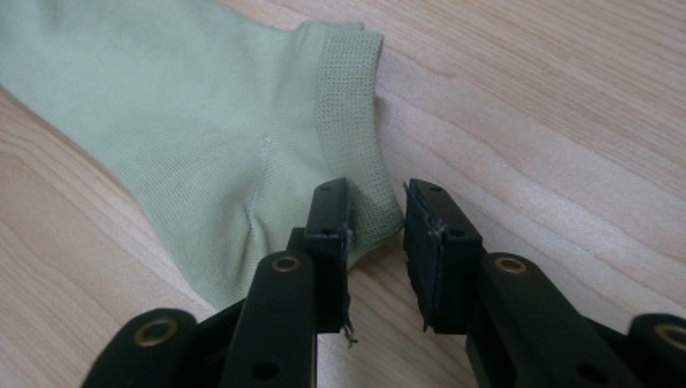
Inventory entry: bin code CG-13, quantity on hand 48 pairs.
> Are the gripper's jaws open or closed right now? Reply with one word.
Open
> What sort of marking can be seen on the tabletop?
It has a light wood grain with wavy streaks.
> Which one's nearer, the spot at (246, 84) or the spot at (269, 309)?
the spot at (269, 309)
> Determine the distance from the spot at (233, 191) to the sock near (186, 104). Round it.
4 cm
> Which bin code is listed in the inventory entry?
CG-13
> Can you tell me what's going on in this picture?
A black two-jawed gripper is positioned at the cuff of a pale green sock lying on a light wooden surface.
